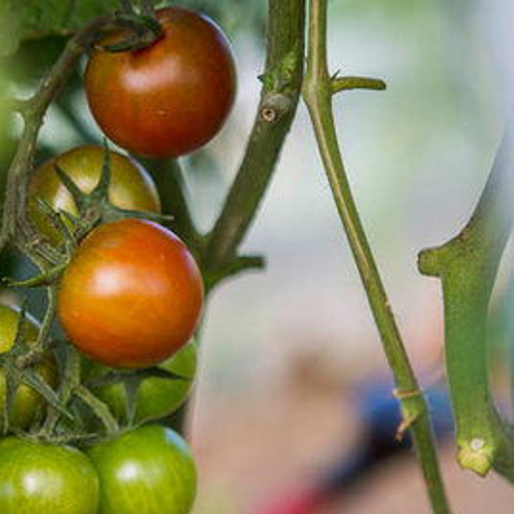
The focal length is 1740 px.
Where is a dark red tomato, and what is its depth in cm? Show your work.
Pixel: (163, 87)
Edges: (102, 129), (227, 45)
Span in pixels = √((227 − 102)² + (129 − 45)²) = 151 px
Real span ≈ 3.5 cm
Depth = focal length × real span / span in pixels = 1740 × 3.5 / 151 = 40.3 cm
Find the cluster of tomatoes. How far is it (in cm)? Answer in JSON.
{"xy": [104, 311], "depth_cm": 37.6}
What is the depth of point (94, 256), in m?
0.380
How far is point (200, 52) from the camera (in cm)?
40.9
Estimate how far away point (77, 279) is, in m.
0.380
